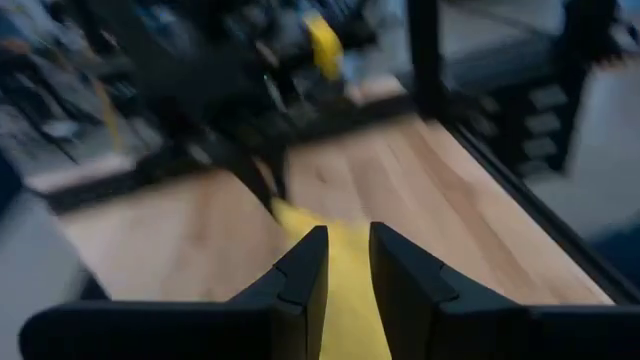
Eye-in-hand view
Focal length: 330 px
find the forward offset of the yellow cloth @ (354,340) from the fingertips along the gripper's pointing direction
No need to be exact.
about 9cm
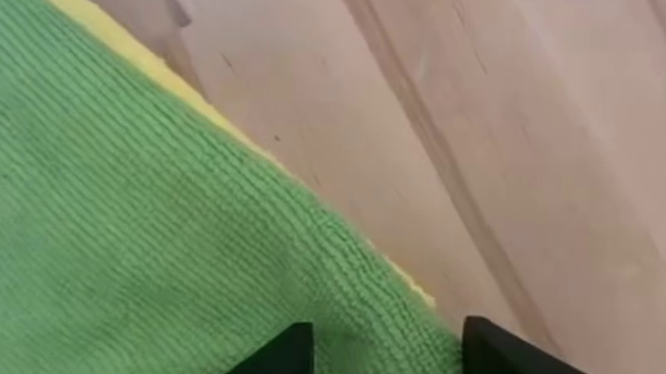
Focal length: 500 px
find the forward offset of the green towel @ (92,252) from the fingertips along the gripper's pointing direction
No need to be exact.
about 3cm
